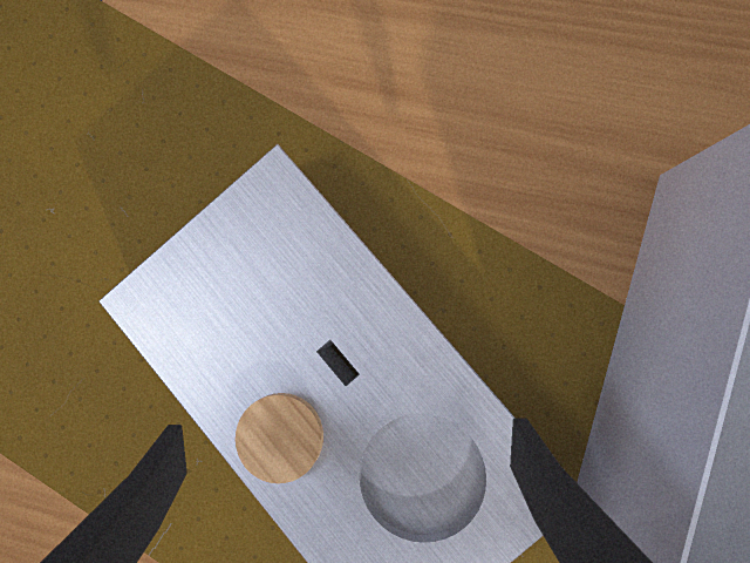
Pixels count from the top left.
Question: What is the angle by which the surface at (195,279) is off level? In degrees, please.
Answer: 0

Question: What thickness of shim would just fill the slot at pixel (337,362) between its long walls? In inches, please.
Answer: 0.3

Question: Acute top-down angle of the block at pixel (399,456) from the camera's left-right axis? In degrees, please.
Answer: 49

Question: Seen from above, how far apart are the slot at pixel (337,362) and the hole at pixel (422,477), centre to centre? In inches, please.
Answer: 2.2

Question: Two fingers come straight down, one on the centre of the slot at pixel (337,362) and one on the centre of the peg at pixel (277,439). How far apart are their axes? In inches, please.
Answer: 1.4

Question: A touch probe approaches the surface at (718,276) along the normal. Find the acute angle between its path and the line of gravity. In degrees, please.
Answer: 90

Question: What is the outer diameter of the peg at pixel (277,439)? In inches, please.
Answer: 1.3

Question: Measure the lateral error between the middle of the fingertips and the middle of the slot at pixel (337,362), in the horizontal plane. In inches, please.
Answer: 1.0

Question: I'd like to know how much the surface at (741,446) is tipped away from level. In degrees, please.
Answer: 0

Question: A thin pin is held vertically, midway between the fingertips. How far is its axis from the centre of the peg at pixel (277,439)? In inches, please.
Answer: 1.3

